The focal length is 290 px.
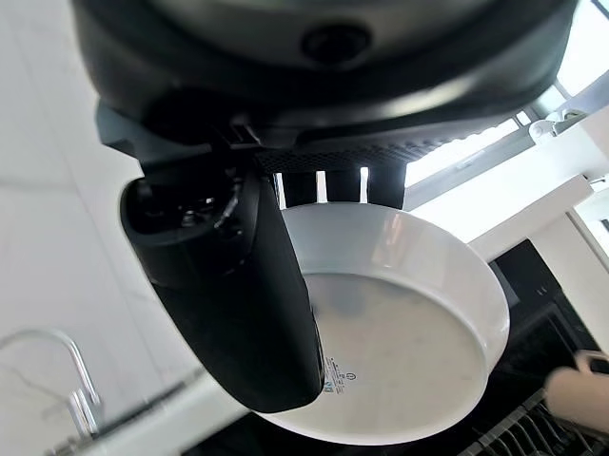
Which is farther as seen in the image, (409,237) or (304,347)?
(409,237)

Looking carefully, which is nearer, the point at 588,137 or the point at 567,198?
the point at 567,198

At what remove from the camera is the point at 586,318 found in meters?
0.405

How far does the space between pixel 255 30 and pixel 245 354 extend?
6.8 centimetres

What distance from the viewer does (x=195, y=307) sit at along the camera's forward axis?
2.44 inches

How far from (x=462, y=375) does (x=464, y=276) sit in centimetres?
6.0

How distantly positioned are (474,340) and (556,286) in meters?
0.388

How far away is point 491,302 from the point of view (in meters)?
0.148

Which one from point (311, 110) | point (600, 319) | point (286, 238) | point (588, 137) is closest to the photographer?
point (311, 110)

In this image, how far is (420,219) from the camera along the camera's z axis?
134 mm

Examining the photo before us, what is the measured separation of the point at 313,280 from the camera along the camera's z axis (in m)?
0.124

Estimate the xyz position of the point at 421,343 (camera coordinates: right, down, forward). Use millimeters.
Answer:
(60, 53, 147)

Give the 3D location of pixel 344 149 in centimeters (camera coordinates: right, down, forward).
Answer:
(0.9, -1.9, 6.1)

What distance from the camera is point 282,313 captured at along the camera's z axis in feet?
0.232

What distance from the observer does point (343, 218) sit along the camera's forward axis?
132 millimetres

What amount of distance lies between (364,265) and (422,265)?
0.092 ft

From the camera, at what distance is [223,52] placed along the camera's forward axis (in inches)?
1.72
